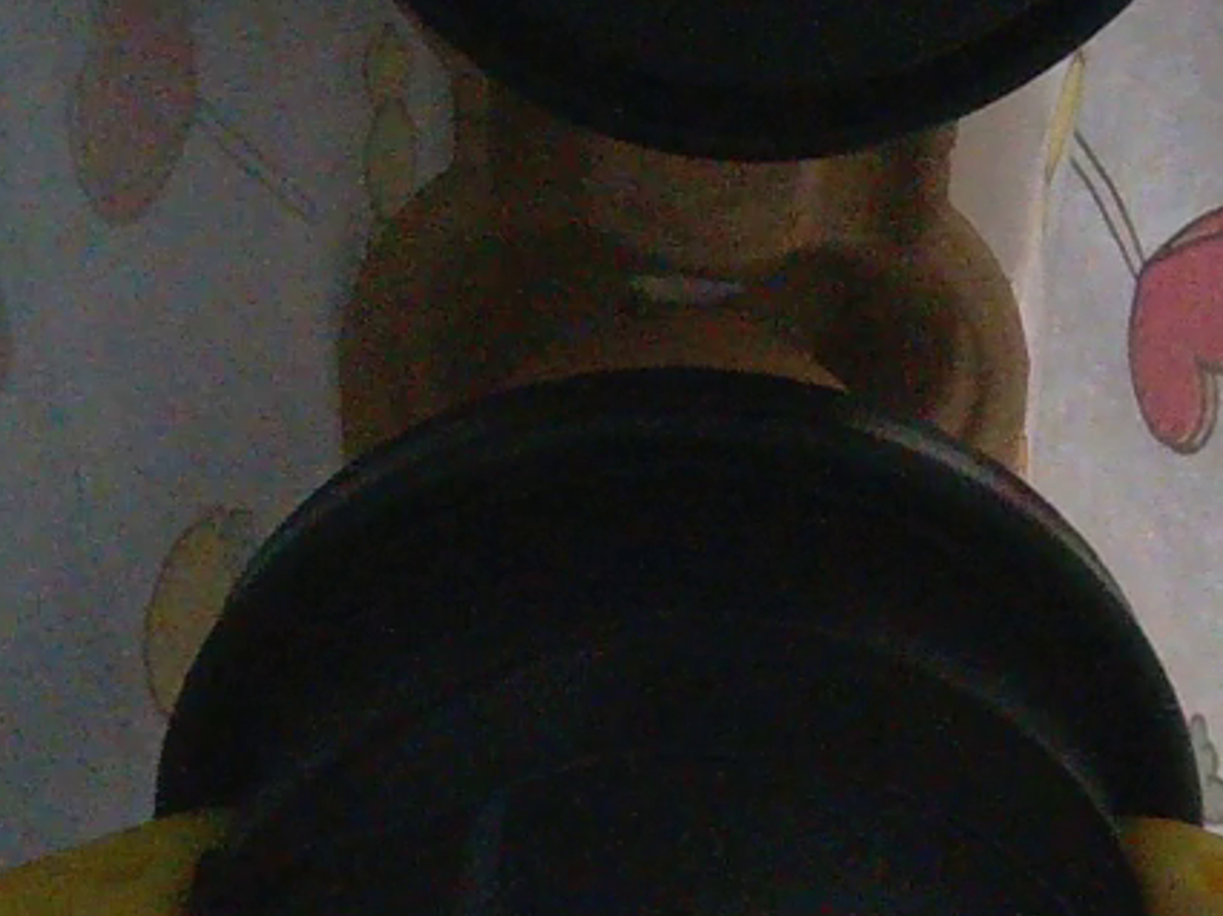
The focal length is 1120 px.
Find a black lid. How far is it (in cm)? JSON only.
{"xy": [676, 733], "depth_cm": 6.6}
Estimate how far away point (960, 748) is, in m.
0.067
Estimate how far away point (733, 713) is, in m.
0.066
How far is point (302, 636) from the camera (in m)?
0.081
